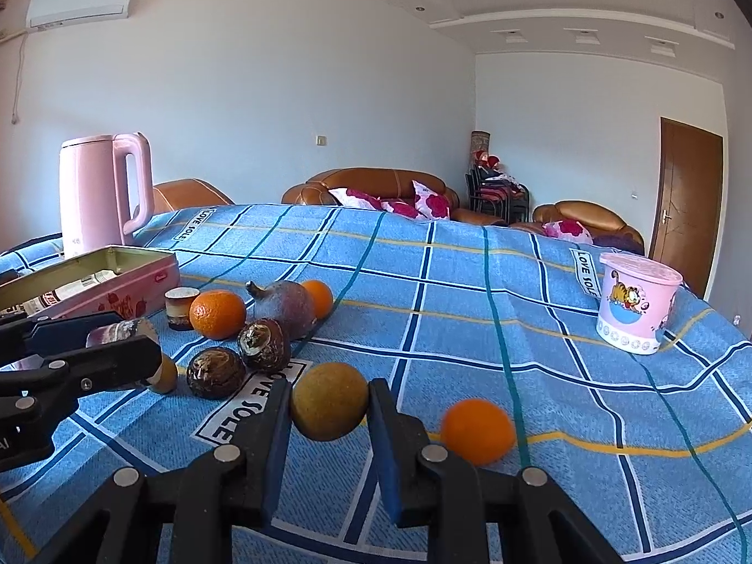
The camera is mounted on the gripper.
If a laser pointer's dot moved from the pink kettle to the yellow-brown round fruit at pixel <329, 399> on a screen displaying this picture, would it travel right or left?
Answer:
right
Dragging both straight at the camera, does the pink kettle reach it after the yellow-brown round fruit at pixel <329, 399>?
Answer:
yes
To stack the pink kettle on top of the orange at pixel <476, 430>, which way across the picture must the pink kettle be moved, right or left?
Answer:
right
Would the yellow-brown round fruit at pixel <329, 399> have to move rightward in the image to sit directly above or below the orange at pixel <476, 430>?
Answer:
yes
If depth is the z coordinate along the optical axis, pointing away from the lens, is the depth of the yellow-brown round fruit at pixel <329, 399> lower than that of the pink kettle?
Answer:
yes
